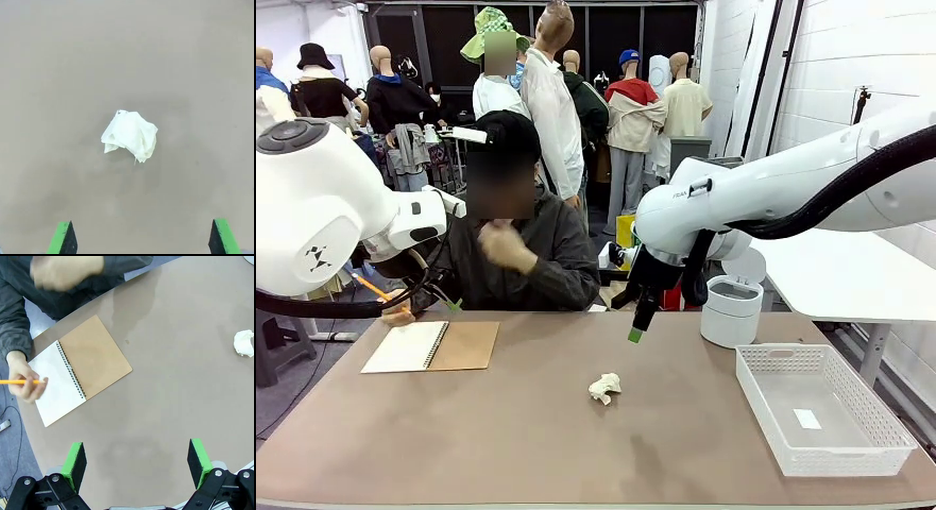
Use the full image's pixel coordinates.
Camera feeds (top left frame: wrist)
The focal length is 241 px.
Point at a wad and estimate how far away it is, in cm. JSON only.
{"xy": [130, 135], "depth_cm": 26.7}
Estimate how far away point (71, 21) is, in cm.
27.6
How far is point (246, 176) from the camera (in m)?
0.30
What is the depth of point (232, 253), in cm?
9.9
